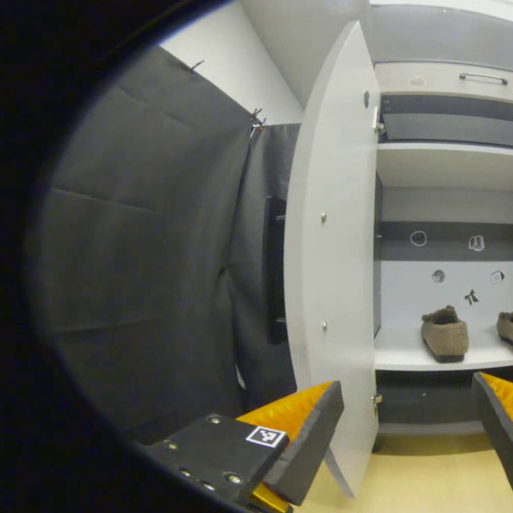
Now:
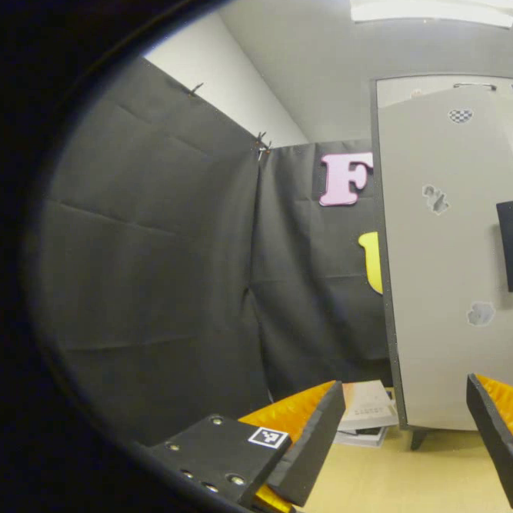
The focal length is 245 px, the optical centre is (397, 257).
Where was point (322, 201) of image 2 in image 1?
hidden
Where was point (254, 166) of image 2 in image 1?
[245, 143]
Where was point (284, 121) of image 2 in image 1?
[285, 98]
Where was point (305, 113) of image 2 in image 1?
[309, 90]
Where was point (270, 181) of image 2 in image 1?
[258, 158]
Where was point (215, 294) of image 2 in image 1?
[191, 276]
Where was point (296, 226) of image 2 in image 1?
[279, 208]
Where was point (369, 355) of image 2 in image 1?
hidden
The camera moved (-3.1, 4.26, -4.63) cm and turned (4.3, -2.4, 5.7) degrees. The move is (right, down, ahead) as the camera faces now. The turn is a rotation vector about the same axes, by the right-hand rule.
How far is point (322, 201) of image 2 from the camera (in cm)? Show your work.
In image 1: hidden, so can't triangulate
Depth by eye ≈ 114.0 cm
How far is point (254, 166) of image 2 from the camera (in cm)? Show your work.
In image 1: (245, 143)
Lens distortion: too large to triangulate
Depth by eye ≈ 113.0 cm
